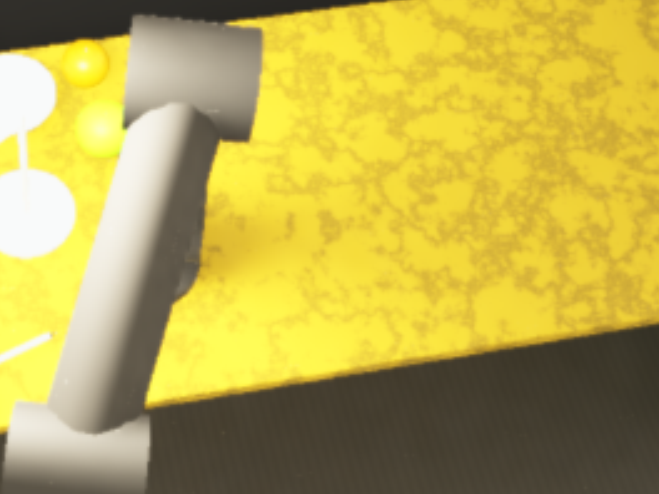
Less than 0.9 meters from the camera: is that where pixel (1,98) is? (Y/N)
N
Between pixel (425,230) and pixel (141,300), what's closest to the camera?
pixel (141,300)
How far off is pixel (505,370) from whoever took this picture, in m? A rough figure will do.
2.5
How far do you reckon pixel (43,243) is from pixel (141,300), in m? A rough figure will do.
0.7
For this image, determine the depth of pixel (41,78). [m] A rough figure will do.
1.6
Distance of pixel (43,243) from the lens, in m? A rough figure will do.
1.5
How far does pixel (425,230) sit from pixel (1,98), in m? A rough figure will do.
0.6
